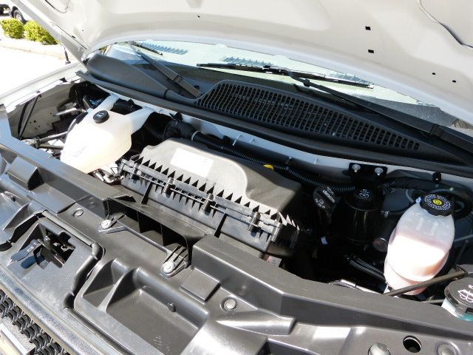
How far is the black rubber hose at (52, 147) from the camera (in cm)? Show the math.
Edges: (39, 146), (62, 148)
True size: about 8.0 cm
Size in the image = sqrt((62 - 39)^2 + (148 - 146)^2) = 23 px
Focal length: about 340 px
Distance from the camera = focal length * true size / size in the image = 340 * 8.0 / 23 = 118.3 cm
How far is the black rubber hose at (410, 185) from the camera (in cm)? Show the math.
Edges: (382, 183), (438, 186)
True size: about 10.6 cm
Size in the image = sqrt((438 - 382)^2 + (186 - 183)^2) = 56 px
Distance from the camera = focal length * true size / size in the image = 340 * 10.6 / 56 = 64.4 cm
